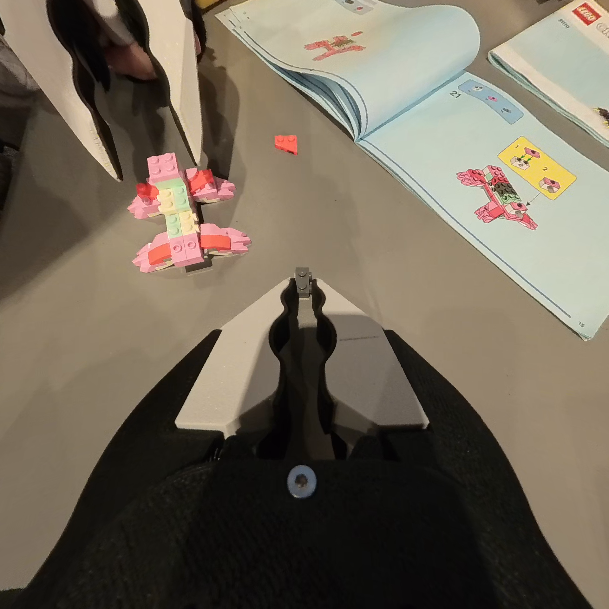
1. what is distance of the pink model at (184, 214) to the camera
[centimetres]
15.3
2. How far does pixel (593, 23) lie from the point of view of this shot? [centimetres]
23.3
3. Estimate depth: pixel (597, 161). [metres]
0.192
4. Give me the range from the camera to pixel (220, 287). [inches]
6.2
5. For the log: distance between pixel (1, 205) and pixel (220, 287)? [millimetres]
187
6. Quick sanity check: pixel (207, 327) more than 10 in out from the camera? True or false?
False
